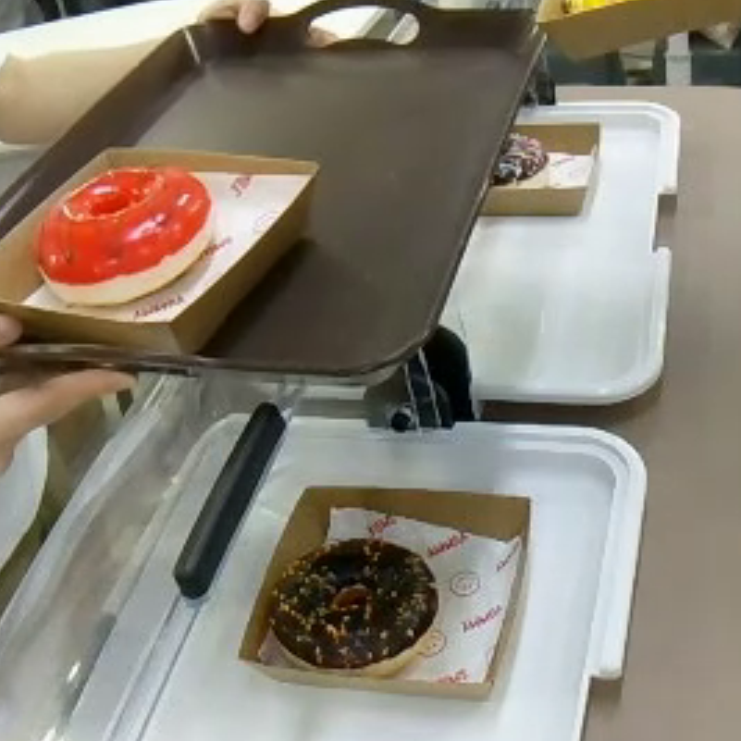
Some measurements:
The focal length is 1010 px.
Edge to edge, the chocolate donut at [356, 606] spans 0.090 meters.
Straight-line distance, the chocolate donut at [356, 606] to the red donut at [134, 226]: 0.235 meters.
Seen from the camera, the white tray at [559, 301] lies at a depth of 0.751 meters.
Between the chocolate donut at [356, 606] and the red donut at [134, 226], the nearer to the camera turns out to be the red donut.
